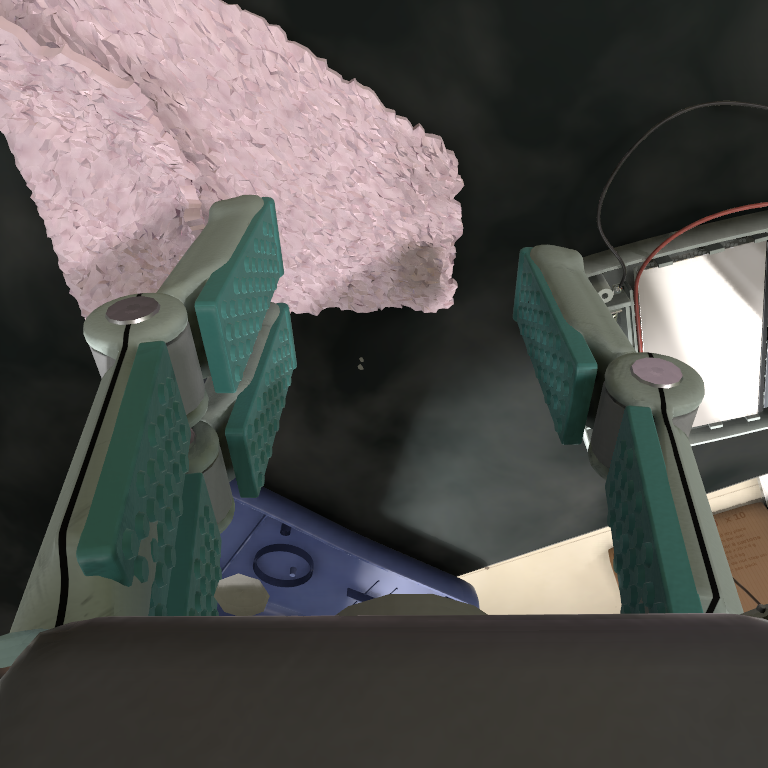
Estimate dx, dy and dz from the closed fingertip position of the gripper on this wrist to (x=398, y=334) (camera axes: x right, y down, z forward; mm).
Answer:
(1, -3, 72)

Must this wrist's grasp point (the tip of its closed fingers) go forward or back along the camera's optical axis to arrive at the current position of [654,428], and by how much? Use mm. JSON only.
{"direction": "back", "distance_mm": 44}

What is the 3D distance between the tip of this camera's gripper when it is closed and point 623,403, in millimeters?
52

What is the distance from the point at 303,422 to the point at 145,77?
0.121 metres

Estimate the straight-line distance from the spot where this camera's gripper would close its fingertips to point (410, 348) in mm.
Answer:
75

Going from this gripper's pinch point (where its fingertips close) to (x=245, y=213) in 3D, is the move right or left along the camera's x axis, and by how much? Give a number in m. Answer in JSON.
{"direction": "left", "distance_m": 0.032}

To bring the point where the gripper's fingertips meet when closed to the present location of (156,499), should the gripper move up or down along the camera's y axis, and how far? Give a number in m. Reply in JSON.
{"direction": "down", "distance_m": 0.027}

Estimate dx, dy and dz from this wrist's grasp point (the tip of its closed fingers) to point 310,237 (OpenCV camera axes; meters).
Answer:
(-0.025, -0.029, 0.048)

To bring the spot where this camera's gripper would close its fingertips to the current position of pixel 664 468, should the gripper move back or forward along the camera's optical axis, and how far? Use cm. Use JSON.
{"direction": "back", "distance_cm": 5.0}

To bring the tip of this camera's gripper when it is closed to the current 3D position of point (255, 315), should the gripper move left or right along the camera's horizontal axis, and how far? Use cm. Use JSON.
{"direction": "left", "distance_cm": 2.9}

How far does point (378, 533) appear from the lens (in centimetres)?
26.4

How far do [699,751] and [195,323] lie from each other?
0.097m

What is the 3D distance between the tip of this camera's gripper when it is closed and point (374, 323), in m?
0.070

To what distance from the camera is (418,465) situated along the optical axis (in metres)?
0.240

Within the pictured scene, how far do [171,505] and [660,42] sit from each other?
156 mm

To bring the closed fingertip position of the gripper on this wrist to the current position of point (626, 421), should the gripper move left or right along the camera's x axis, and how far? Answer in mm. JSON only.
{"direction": "right", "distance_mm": 32}

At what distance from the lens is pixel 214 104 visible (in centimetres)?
16.0

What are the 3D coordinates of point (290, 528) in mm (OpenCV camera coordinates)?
(-39, 61, 258)

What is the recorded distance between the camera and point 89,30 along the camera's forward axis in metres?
0.149

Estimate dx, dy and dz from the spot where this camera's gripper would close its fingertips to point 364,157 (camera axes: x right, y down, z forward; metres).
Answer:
(-0.009, -0.048, 0.034)
